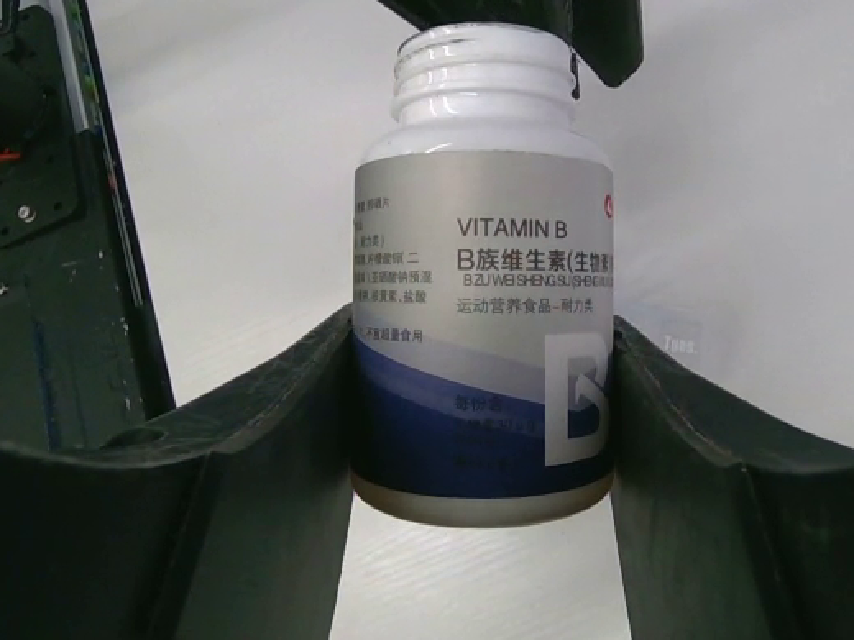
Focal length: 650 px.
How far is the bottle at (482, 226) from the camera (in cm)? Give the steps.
True size ≈ 8.3 cm
Edges: (482, 23), (482, 525)
Size in pixels = 525 - 23 = 502 px
Depth = focal length · true size / size in pixels = 650 · 8.3 / 502 = 10.7 cm
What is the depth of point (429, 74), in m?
0.11
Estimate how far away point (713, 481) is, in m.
0.07
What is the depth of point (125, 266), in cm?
42.4
